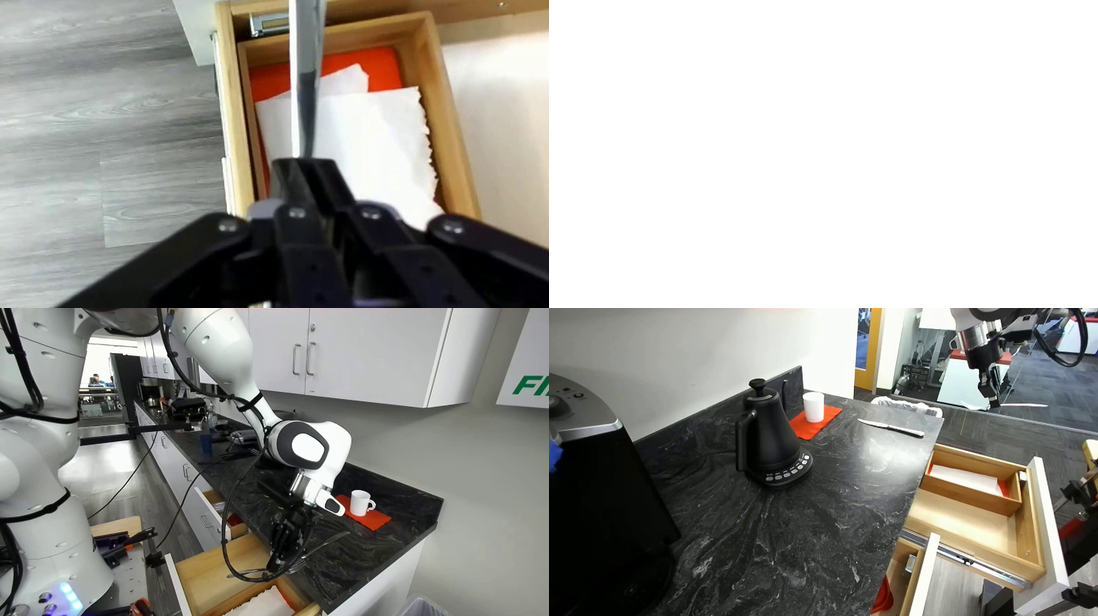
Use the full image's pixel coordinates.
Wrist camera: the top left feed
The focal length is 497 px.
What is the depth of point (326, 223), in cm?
14.1
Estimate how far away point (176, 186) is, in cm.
115.4
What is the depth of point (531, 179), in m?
0.41
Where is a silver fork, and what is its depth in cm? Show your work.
Position in the image: (307, 28)
Endpoints: (289, 28), (324, 29)
Apparent span = √((324 − 289)² + (29 − 28)²) = 35 px
Actual span ≈ 1.2 cm
Depth = focal length × actual span / apparent span = 497 × 1.2 / 35 = 17.0 cm
